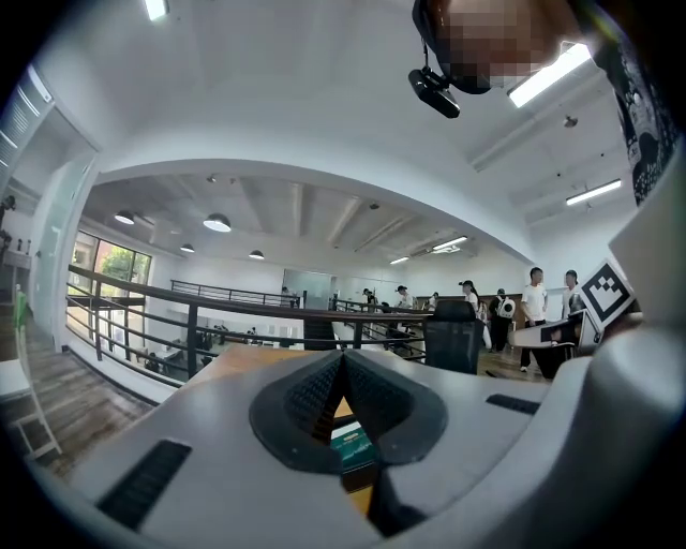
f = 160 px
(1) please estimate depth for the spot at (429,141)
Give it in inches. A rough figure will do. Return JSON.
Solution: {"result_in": 74}
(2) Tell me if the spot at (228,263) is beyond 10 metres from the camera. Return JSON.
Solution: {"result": false}
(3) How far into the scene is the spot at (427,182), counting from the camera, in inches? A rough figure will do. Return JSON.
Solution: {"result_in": 64}
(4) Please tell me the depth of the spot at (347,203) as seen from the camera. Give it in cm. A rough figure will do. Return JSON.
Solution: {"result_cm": 429}
